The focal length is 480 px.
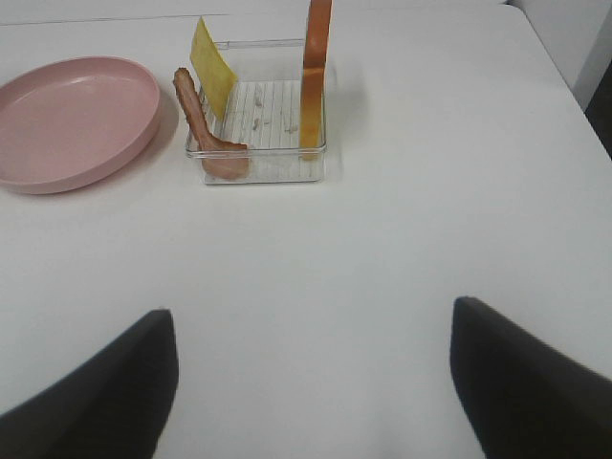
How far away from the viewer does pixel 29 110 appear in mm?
560

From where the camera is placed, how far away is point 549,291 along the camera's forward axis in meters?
0.386

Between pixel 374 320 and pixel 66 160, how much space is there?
0.358 m

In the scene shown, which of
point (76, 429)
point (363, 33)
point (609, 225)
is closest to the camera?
point (76, 429)

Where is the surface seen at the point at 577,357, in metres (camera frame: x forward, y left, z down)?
(0.351, -0.197, 0.105)

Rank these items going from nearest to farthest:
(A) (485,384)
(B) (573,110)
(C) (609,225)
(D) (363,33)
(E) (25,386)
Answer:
(A) (485,384) < (E) (25,386) < (C) (609,225) < (B) (573,110) < (D) (363,33)

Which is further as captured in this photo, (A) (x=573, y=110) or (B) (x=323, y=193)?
(A) (x=573, y=110)

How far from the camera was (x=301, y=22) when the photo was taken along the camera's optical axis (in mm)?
666

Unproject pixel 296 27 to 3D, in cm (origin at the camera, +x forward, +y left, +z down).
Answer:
(65.9, 1.3, -25.4)

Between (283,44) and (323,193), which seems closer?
(323,193)

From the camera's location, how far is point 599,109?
1.808ft

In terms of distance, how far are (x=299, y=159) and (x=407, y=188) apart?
0.109 m

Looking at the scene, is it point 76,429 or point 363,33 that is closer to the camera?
point 76,429

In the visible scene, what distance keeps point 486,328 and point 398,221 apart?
34.4 centimetres

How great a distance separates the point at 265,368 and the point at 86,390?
289 mm

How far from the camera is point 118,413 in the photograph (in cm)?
8.6

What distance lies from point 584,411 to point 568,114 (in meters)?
0.529

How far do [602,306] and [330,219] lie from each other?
0.753ft

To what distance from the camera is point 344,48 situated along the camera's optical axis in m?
0.625

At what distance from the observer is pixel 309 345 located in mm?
366

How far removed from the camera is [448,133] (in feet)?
1.680

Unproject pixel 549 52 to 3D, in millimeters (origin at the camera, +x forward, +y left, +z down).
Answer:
(597, -300, -198)

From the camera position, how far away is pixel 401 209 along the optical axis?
448 millimetres
